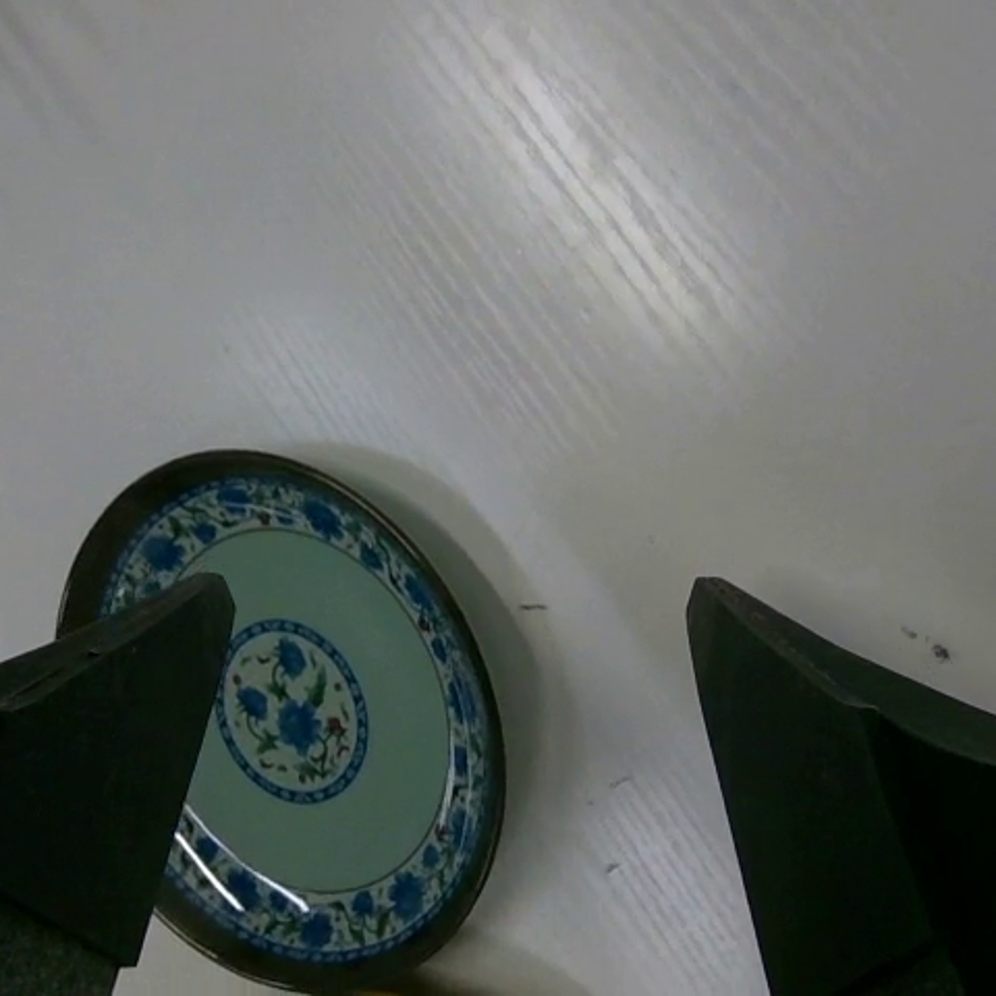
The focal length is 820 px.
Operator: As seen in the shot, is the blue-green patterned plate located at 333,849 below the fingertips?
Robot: yes
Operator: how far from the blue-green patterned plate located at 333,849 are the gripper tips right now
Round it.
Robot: around 12 cm
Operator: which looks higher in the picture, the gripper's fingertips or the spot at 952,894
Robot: the gripper's fingertips
